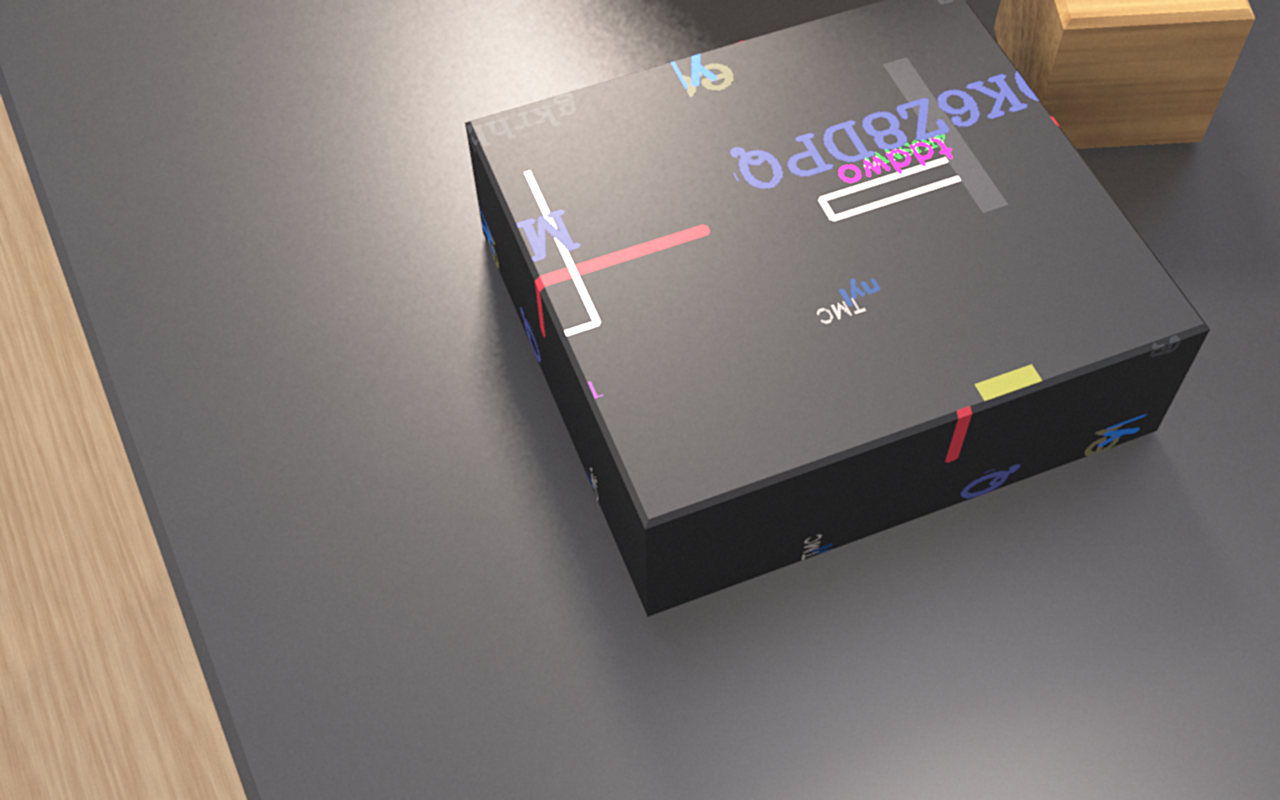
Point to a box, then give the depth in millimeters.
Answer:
(821, 289), 211 millimeters

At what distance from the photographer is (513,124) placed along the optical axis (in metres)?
0.229

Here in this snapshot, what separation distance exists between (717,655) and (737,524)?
22 millimetres

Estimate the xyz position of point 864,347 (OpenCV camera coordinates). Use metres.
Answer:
(0.031, -0.007, 0.205)

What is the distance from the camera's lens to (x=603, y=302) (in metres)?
0.210

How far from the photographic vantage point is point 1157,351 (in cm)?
20.6

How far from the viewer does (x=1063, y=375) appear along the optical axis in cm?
20.2

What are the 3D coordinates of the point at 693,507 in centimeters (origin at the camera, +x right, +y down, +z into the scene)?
(0.7, 1.4, 19.2)

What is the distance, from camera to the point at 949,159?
0.224m

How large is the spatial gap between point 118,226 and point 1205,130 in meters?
0.189

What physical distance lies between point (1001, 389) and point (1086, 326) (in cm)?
1.7

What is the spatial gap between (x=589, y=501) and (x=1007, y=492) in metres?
0.063

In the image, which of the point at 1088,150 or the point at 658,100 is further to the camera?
the point at 1088,150

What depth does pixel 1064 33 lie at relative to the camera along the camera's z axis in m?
0.237

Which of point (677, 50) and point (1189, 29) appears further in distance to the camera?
point (677, 50)

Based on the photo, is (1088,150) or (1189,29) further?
(1088,150)

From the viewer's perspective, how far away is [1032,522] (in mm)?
222

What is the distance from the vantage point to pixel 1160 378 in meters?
0.214
